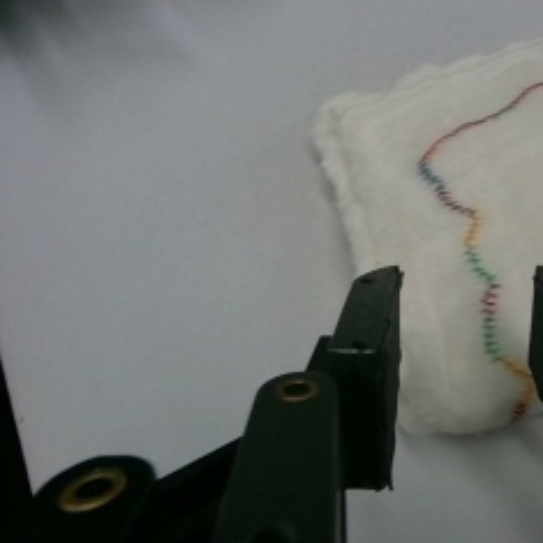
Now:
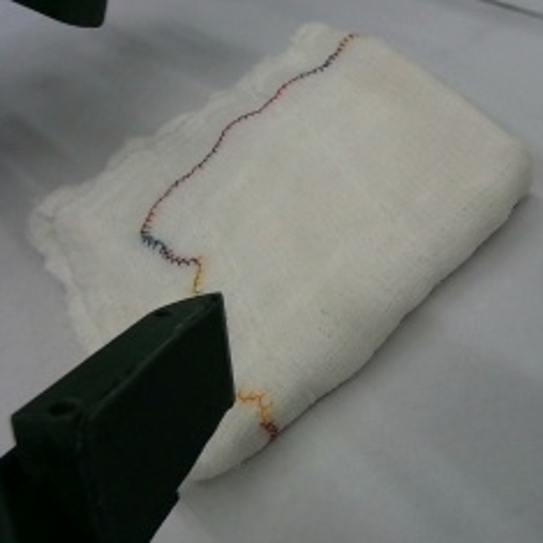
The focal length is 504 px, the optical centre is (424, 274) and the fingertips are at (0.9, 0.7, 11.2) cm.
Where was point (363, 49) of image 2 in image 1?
out of view
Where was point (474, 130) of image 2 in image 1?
out of view
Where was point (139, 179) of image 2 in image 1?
[428, 107]
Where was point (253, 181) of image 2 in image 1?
out of view
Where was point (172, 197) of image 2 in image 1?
[458, 139]
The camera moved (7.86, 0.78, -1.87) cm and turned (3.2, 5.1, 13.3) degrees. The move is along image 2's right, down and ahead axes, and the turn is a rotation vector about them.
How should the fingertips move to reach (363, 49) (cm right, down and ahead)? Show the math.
In image 1: out of view, so can't triangulate
Depth by eye: about 19.3 cm
Right of the camera = (x - centre x) * depth / focal length = (363 - 424) * 19.3 / 504 = -2.3 cm
Down from the camera = (y - centre y) * depth / focal length = (49 - 274) * 19.3 / 504 = -8.6 cm
Offset = (right, down, depth) - fingertips = (-2.3, -8.6, 19.3) - (0.9, 0.7, 11.2) = (-3.2, -9.3, 8.1) cm
Between the fingers? no
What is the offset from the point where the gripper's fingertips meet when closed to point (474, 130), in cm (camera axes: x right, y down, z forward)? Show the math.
In image 1: out of view, so can't triangulate
Depth by eye: about 15.9 cm
Right of the camera = (x - centre x) * depth / focal length = (474 - 424) * 15.9 / 504 = 1.6 cm
Down from the camera = (y - centre y) * depth / focal length = (130 - 274) * 15.9 / 504 = -4.5 cm
Offset = (right, down, depth) - fingertips = (1.6, -4.5, 15.9) - (0.9, 0.7, 11.2) = (0.7, -5.2, 4.7) cm
Between the fingers? no
